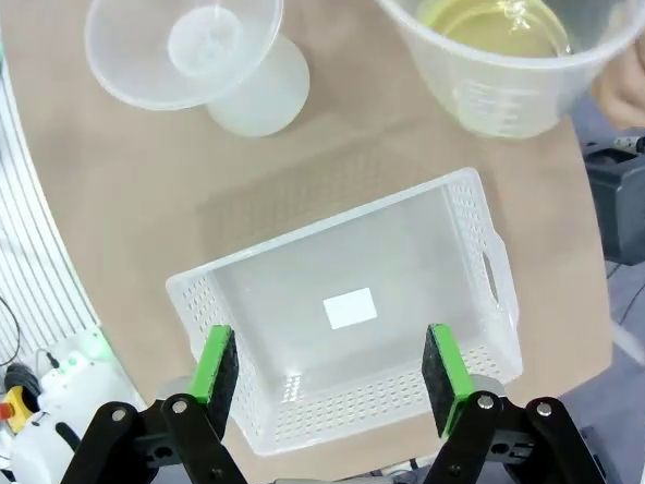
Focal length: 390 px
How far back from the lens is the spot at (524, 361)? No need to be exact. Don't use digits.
Seventeen inches

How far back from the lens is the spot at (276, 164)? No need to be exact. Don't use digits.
Fifteen inches

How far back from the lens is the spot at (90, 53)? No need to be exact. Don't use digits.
Six inches

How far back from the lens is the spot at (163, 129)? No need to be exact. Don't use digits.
Fifteen inches

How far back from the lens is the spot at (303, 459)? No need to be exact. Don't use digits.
Eighteen inches

